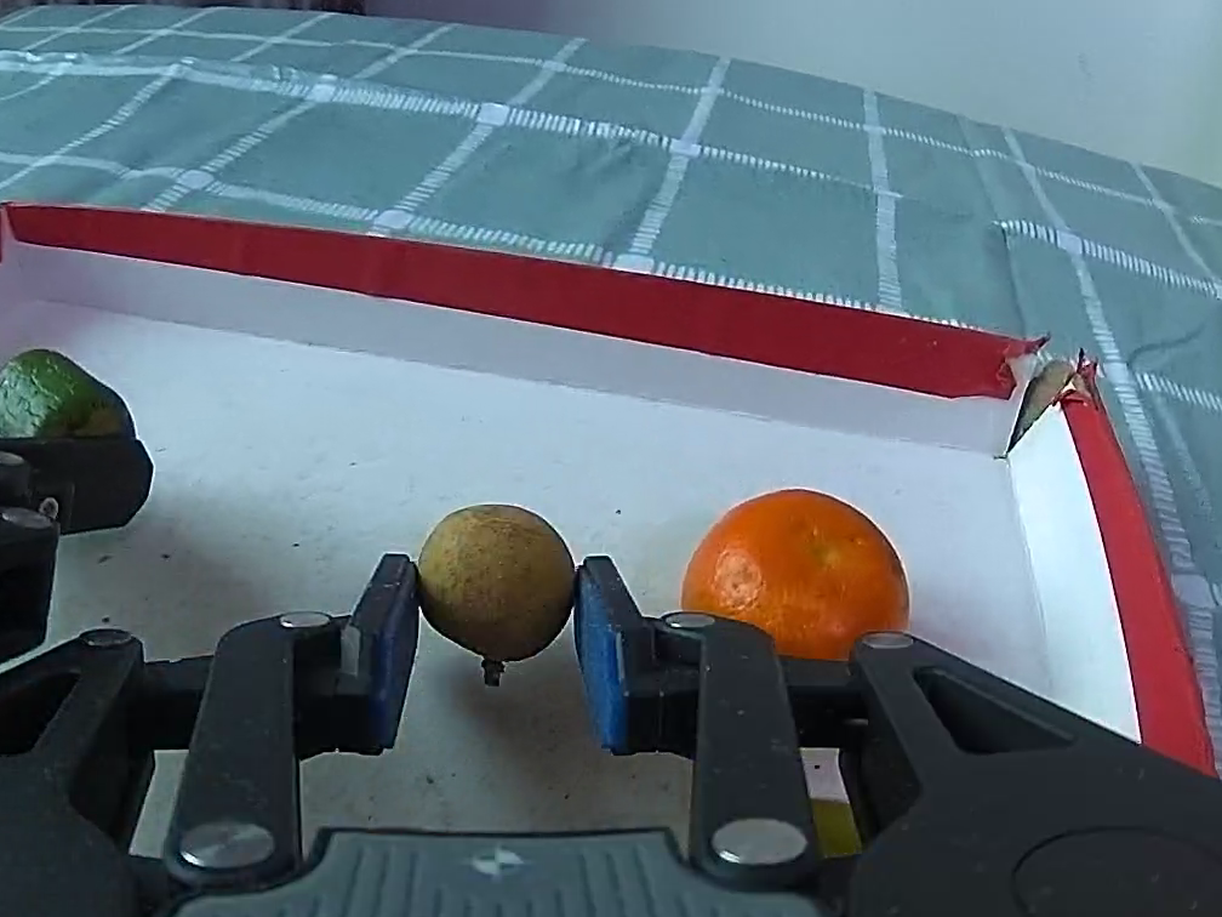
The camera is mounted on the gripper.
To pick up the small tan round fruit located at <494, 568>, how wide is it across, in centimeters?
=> 2.5 centimetres
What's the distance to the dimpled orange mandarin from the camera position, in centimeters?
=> 15.3 centimetres
